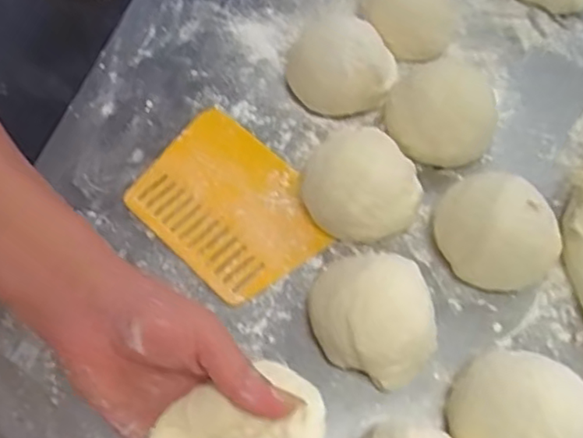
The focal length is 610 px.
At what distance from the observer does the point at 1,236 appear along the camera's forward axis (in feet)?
1.058

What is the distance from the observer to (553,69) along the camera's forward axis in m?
0.537

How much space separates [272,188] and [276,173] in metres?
0.014

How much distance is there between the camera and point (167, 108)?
53.9cm

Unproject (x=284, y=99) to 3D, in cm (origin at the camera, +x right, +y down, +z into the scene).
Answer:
(-0.5, -10.4, 53.6)

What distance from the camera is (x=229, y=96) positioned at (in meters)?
0.541

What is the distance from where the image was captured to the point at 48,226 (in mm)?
332

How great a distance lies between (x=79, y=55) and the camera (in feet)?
6.108

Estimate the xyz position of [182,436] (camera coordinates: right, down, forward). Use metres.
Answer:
(-0.061, 0.121, 0.339)

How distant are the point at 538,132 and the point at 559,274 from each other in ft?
0.425

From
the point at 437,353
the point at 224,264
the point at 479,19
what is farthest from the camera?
the point at 479,19

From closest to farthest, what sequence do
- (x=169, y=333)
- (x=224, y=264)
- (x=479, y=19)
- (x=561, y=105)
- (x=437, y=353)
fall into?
1. (x=169, y=333)
2. (x=437, y=353)
3. (x=224, y=264)
4. (x=561, y=105)
5. (x=479, y=19)

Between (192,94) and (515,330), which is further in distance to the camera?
(192,94)

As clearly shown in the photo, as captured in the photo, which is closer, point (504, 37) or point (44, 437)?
point (44, 437)

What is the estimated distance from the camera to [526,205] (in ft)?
1.339

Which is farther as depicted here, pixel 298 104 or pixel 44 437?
pixel 298 104

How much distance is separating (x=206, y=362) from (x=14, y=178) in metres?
0.147

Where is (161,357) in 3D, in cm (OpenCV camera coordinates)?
(-6.9, 7.4, 32.6)

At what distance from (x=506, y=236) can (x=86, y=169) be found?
340 millimetres

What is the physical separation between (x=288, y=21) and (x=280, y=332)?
30.3cm

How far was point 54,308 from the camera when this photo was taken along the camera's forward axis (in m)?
0.326

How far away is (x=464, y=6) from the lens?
1.868ft

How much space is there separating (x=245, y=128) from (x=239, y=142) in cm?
1.6
